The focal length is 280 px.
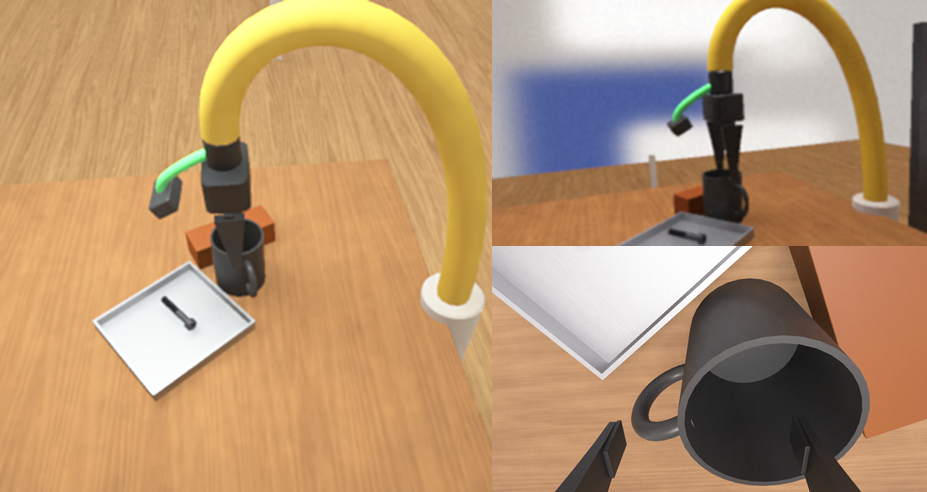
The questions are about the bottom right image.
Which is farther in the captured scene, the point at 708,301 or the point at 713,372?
the point at 713,372

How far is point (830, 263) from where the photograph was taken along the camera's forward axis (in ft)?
0.45

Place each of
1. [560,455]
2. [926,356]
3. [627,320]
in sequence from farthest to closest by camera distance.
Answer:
[560,455] → [627,320] → [926,356]

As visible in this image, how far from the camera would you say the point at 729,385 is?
212 millimetres

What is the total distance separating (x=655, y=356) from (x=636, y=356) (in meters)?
0.01

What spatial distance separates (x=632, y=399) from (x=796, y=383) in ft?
0.43

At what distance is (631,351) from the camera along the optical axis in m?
0.19

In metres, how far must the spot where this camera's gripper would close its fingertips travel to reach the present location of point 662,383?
0.07

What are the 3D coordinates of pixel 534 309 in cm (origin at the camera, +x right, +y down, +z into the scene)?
(-11.3, -3.8, 18.3)

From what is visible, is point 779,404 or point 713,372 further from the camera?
point 713,372

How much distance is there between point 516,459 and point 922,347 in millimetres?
332

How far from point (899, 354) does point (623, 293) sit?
0.17 m

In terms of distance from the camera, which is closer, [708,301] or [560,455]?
[708,301]

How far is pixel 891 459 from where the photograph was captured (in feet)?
0.88

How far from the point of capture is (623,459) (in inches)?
10.44

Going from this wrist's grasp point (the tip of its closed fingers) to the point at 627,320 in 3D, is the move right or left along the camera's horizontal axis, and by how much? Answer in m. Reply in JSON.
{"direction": "left", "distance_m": 0.055}

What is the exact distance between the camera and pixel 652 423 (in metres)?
0.14

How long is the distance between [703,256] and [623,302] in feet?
0.20

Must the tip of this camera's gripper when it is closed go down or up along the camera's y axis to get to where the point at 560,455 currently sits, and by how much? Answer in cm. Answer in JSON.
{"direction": "down", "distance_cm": 5.4}

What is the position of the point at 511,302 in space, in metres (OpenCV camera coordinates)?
(-0.121, -0.040, 0.172)

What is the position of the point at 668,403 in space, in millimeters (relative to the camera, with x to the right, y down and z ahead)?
(-33, 28, 233)

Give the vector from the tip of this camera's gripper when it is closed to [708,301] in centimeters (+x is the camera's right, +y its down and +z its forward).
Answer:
(0.0, -6.7, 5.6)

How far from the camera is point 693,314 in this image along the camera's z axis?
0.20 metres

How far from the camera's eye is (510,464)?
0.878ft

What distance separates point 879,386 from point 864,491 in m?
0.17

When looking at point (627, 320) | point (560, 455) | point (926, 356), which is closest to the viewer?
point (926, 356)

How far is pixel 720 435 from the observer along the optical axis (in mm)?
159
